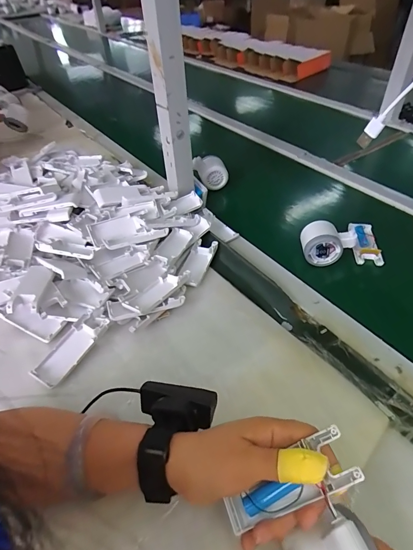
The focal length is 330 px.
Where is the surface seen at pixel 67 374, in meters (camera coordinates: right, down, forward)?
(-0.171, 0.122, 0.405)

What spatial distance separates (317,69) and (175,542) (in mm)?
1508

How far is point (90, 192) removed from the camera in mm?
615

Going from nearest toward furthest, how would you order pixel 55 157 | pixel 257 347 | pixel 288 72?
pixel 257 347 → pixel 55 157 → pixel 288 72

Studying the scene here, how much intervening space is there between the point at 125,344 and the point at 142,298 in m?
0.07

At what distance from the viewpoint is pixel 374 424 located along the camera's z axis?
35.3cm

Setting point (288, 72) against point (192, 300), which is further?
point (288, 72)

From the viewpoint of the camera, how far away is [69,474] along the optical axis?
28.7cm

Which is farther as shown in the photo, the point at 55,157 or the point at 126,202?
the point at 55,157

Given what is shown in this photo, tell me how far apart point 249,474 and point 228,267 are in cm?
33.4

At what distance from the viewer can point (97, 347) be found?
43.9 centimetres

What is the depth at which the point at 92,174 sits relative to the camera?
25.87 inches

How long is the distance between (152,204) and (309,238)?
276 millimetres

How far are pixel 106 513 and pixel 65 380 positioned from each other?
158mm

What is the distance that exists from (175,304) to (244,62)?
4.513 feet

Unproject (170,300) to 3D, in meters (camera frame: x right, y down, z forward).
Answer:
(-0.051, 0.036, 0.460)

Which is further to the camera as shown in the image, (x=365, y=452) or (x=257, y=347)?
(x=257, y=347)

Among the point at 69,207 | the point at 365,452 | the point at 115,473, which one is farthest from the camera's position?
the point at 69,207

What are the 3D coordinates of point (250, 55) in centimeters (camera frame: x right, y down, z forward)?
(18.8, -93.7, 141.2)

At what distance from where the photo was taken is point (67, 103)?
4.670 ft

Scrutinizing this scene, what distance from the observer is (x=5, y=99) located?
1.03 metres

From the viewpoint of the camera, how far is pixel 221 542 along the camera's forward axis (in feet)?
0.95

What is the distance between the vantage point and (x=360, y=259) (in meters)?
0.53
